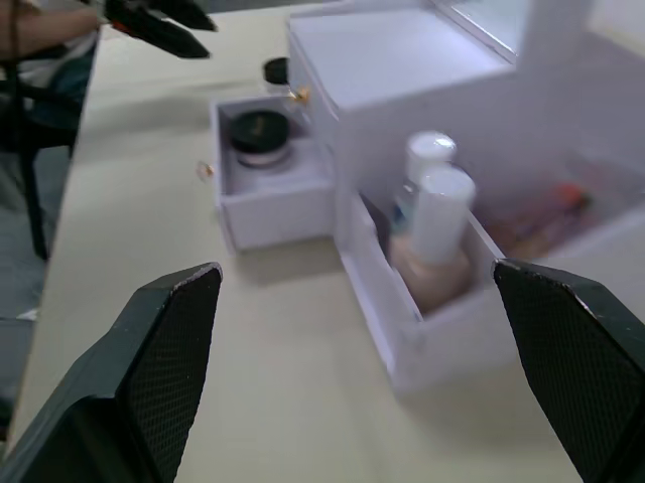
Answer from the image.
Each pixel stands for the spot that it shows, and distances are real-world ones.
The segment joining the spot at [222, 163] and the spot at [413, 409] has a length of 22cm.
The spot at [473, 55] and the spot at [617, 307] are 25cm apart.
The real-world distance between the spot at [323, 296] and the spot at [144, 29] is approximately 33cm.
